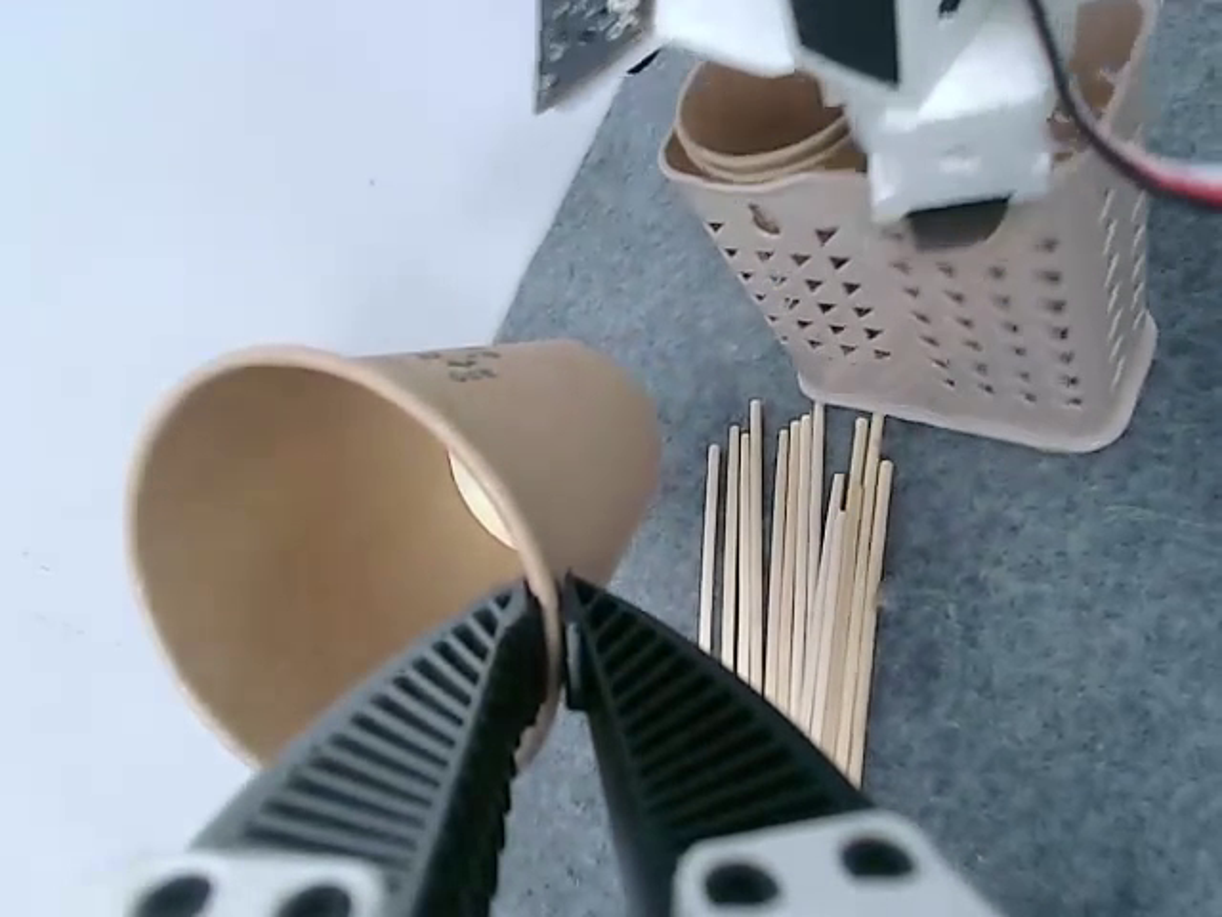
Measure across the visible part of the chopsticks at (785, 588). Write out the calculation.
Actual size ~ 7.0 cm
Endpoints: (702, 580), (877, 598)
Size in pixels = sqrt((877 - 702)**2 + (598 - 580)**2) = 176 px
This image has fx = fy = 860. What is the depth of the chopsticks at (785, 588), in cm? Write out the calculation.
Depth = focal length * actual size / size in pixels = 860 * 7.0 / 176 = 34.2 cm
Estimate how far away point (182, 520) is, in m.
0.157
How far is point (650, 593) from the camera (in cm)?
38.2
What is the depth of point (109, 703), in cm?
50.8
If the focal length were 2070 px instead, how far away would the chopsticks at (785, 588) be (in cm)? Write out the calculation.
Depth = focal length * actual size / size in pixels = 2070 * 7.0 / 176 = 82.3 cm
